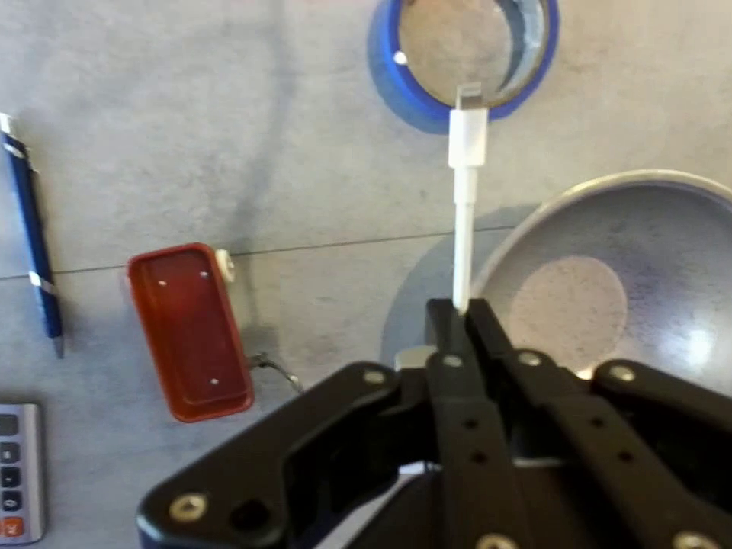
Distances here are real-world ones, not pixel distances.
- distance pixel column 37, row 418 to pixel column 411, row 403: 32 cm.
- distance pixel column 678, row 309 to pixel column 641, row 119: 13 cm.
- distance pixel column 364, row 117 to pixel column 236, row 311: 14 cm.
- pixel column 236, row 311 camera distance: 35 cm.
- farther target (pixel column 637, row 455, pixel column 678, row 309): Pixel column 678, row 309.
- pixel column 37, row 418 vs pixel column 411, row 403 farther: Pixel column 37, row 418.
- pixel column 641, row 119 depth from viewpoint: 36 cm.
- camera depth of pixel column 364, row 117: 34 cm.
